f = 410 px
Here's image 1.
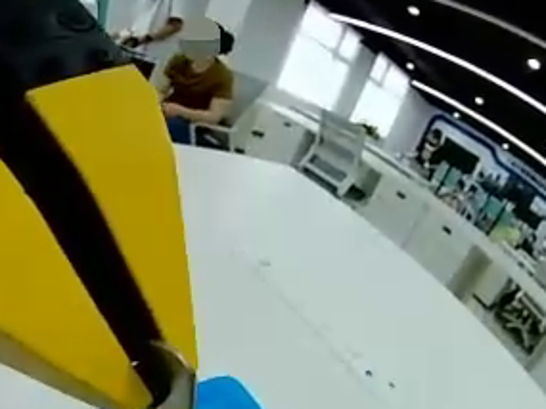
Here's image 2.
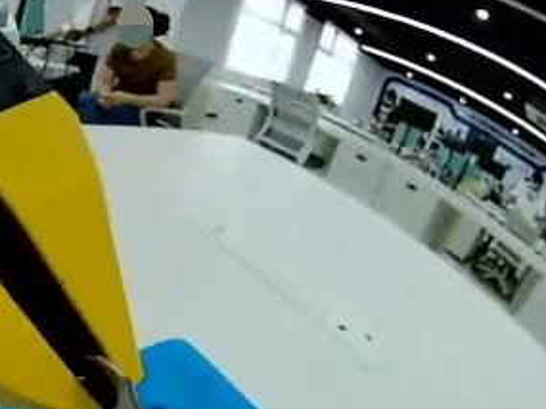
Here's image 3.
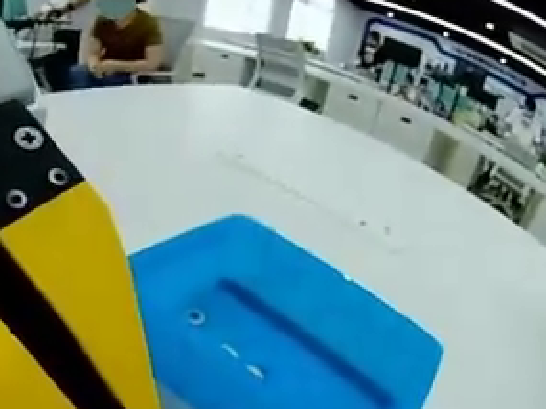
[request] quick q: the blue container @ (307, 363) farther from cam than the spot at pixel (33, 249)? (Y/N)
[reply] Y.
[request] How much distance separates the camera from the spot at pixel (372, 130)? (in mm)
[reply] 2612
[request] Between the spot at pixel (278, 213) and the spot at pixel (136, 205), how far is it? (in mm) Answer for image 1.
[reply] 704
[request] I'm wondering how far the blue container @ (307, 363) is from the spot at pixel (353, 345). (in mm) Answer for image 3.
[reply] 33
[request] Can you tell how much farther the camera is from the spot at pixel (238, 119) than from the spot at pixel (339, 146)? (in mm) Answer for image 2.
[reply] 472
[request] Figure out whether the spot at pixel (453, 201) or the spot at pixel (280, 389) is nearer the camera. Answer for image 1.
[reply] spot at pixel (280, 389)
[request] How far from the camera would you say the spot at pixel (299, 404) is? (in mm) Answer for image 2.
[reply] 289
